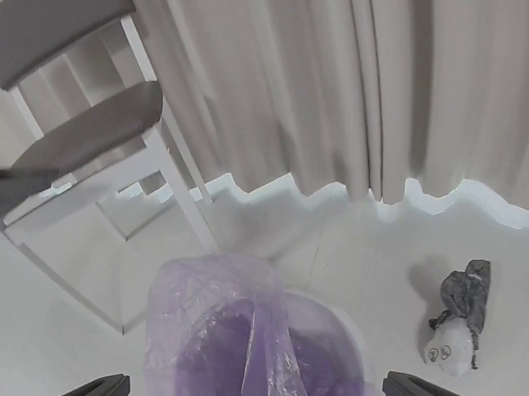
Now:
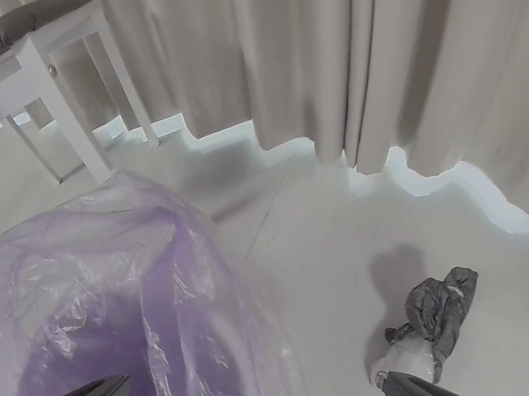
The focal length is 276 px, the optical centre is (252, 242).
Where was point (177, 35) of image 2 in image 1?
[228, 113]
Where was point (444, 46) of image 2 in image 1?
[434, 97]
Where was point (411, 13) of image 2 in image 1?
[406, 79]
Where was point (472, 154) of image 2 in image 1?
[472, 172]
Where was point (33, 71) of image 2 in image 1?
[156, 151]
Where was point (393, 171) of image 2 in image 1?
[412, 198]
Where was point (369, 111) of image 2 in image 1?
[386, 155]
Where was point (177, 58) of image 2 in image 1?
[228, 131]
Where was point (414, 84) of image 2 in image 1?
[416, 128]
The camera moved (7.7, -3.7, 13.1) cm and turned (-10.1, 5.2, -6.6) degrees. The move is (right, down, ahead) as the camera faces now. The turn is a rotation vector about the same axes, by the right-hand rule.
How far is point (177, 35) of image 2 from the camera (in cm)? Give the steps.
In image 1: (228, 113)
Lens distortion: too large to triangulate
Depth ~ 47.5 cm
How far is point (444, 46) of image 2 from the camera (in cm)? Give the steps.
In image 1: (434, 97)
Lens distortion: too large to triangulate
Depth ~ 31.9 cm
